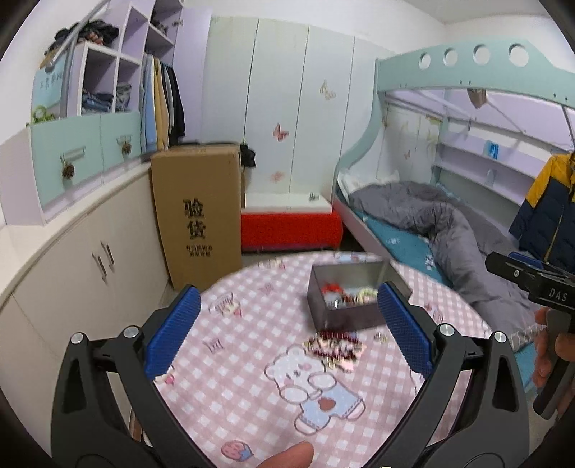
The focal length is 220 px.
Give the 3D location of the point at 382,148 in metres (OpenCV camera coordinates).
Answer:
(0.838, -0.662, 1.804)

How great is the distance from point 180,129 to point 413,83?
5.260ft

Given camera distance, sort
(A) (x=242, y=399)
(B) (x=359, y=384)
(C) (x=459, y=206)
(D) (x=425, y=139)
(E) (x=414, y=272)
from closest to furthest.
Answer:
(A) (x=242, y=399) < (B) (x=359, y=384) < (E) (x=414, y=272) < (C) (x=459, y=206) < (D) (x=425, y=139)

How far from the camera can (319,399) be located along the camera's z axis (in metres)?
0.20

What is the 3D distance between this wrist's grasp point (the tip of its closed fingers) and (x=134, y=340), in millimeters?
92

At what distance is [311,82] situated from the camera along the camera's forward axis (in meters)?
1.48

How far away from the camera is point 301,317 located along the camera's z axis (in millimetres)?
326

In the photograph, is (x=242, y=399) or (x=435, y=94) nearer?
(x=242, y=399)

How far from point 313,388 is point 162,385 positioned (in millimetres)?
189

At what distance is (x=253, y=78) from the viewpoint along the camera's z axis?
1.40 metres

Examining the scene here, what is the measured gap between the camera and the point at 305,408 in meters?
0.19

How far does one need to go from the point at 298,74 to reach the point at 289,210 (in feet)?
3.49

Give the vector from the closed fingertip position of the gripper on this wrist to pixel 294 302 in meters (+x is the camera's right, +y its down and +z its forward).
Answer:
(0.009, 0.098, 0.223)

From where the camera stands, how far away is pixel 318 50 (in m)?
1.36

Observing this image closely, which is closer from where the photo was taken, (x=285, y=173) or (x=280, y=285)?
(x=280, y=285)

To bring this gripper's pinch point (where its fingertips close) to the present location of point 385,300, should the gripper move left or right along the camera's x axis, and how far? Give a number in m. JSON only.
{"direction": "right", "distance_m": 0.049}

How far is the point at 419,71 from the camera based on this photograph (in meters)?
1.00

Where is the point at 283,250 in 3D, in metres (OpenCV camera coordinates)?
(-0.048, 0.217, 1.729)

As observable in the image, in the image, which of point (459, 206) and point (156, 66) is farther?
point (459, 206)

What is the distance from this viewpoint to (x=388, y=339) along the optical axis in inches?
11.14

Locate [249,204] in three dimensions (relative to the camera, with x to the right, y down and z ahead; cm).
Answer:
(-28.6, -12.7, 157.4)

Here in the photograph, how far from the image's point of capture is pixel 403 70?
1.14 meters

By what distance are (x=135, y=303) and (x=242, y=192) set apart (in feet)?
3.19

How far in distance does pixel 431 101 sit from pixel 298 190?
1624mm

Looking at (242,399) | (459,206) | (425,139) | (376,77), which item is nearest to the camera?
(242,399)

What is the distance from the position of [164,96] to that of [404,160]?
204.5 cm

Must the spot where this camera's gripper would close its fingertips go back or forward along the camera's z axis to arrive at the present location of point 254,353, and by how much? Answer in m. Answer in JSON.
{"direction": "forward", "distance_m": 0.128}
